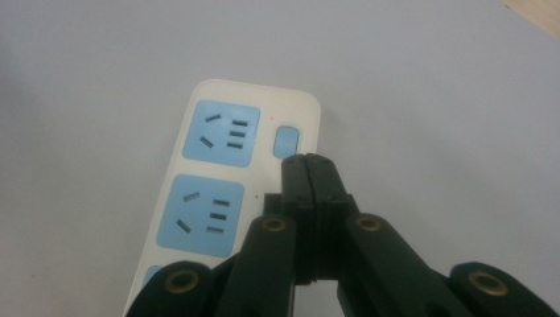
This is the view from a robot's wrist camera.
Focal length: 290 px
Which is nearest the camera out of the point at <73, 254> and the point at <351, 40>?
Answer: The point at <73, 254> is closest.
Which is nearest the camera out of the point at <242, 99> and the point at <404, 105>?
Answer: The point at <242, 99> is closest.
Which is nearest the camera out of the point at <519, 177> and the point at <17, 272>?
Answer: The point at <17, 272> is closest.
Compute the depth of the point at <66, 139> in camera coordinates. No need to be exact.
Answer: 175mm.
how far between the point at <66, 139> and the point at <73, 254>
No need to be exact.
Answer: It comes to 70mm.
